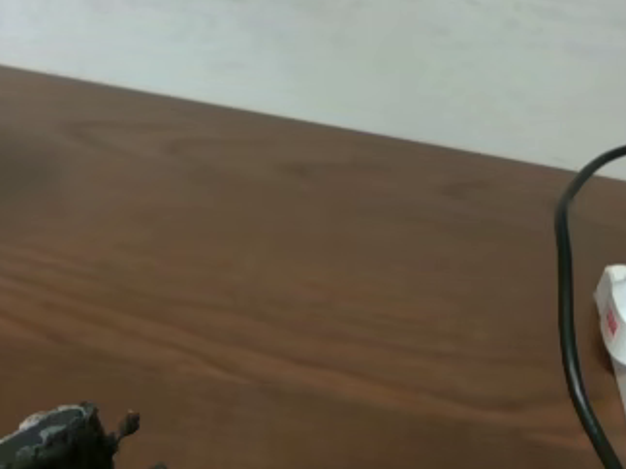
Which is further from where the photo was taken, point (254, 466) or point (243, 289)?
point (243, 289)

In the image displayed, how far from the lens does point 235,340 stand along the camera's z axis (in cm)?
35.6

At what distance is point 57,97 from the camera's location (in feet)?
2.052

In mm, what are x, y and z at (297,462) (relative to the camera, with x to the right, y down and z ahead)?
(-6, 103, 289)

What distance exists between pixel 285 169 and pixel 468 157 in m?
0.175

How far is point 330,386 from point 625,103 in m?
0.409

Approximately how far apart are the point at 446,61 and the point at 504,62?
0.054 meters

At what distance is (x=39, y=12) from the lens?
64.3 cm

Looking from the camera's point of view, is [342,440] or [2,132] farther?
[2,132]

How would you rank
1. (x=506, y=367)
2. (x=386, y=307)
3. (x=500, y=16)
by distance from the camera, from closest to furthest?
(x=506, y=367)
(x=386, y=307)
(x=500, y=16)

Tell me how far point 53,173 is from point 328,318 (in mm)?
258

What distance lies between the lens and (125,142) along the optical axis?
55.8 centimetres

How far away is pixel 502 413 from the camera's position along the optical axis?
317mm

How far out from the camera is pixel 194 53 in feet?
2.061

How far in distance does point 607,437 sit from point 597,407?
0.80 inches

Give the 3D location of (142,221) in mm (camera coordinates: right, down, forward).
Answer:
(-114, -9, 455)

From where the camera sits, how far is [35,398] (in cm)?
31.7

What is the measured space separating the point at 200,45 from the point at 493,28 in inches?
10.89

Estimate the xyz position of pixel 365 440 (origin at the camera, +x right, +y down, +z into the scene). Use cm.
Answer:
(2.6, 9.8, 29.9)

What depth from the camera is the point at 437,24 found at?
55.7 centimetres

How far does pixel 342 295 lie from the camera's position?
394mm

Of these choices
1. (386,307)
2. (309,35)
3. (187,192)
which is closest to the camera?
(386,307)
